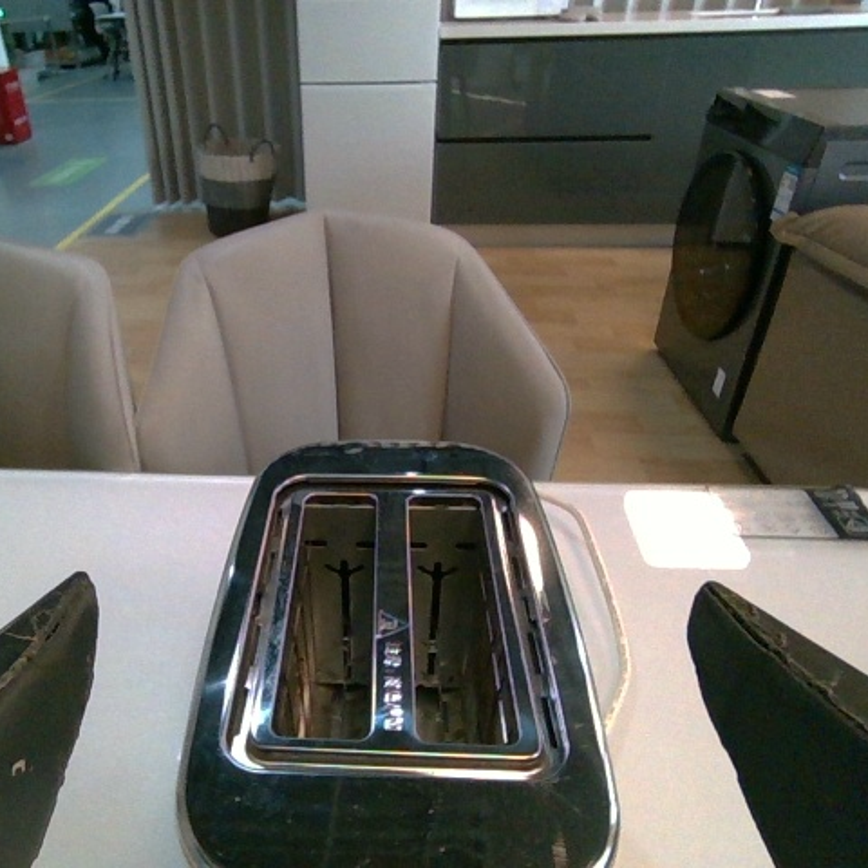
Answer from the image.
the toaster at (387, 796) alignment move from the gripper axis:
right by 10mm; down by 146mm
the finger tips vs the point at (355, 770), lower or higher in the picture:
higher
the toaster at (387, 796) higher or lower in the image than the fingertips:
lower
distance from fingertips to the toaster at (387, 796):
161mm
